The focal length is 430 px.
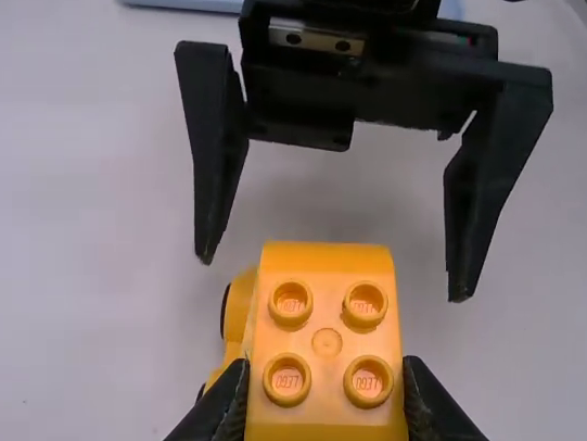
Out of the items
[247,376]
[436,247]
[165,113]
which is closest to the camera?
[247,376]

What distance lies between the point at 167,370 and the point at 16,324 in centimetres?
8.0

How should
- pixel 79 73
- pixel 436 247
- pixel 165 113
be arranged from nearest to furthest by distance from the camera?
pixel 436 247 → pixel 165 113 → pixel 79 73

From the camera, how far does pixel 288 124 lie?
20.0 centimetres

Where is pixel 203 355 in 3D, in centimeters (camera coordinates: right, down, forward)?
(-4.1, 6.3, 19.7)

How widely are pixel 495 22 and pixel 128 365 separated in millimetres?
493

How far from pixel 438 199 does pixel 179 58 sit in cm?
18.0

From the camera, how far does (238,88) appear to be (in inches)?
6.89

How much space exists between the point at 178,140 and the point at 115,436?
196 millimetres

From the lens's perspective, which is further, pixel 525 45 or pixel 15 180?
pixel 525 45

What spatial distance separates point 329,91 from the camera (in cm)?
18.5

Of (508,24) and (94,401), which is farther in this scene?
(508,24)

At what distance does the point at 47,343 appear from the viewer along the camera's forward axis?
201 millimetres

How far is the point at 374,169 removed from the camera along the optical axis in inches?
11.29

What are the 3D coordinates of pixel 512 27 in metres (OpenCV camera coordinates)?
(0.240, -0.211, 0.451)

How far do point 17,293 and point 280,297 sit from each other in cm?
18.7

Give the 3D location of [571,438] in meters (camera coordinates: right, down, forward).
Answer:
(0.118, 0.093, 0.171)

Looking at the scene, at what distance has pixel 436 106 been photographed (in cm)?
17.4

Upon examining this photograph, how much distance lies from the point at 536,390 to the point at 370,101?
15.0 cm

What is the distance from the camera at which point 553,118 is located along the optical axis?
1.098 ft

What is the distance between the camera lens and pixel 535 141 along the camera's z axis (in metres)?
0.145

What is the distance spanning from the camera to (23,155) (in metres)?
0.294

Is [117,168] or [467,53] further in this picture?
[117,168]
